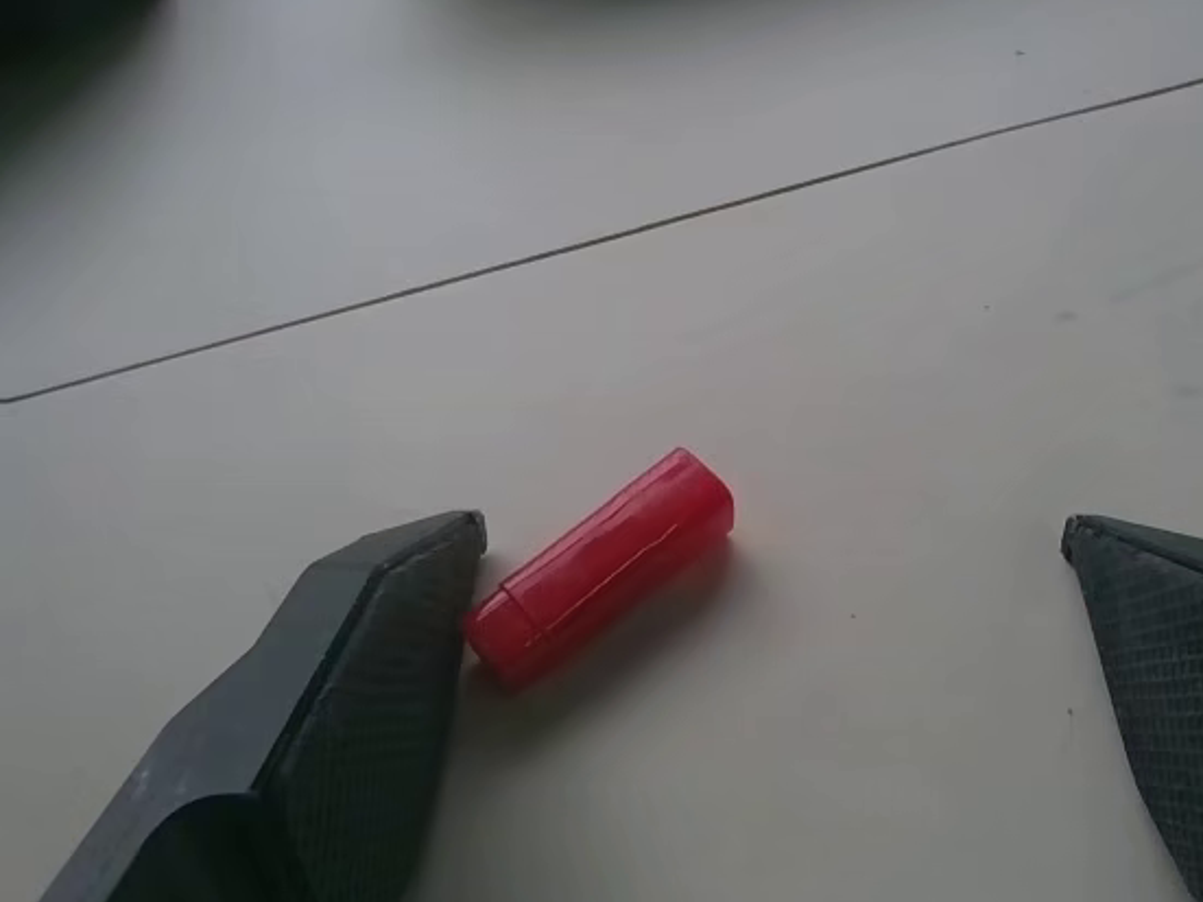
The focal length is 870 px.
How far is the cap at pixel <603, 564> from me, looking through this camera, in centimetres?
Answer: It's 9.2 centimetres away.
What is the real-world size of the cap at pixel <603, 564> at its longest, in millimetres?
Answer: close to 33 millimetres
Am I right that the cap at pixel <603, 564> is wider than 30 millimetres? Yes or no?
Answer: no
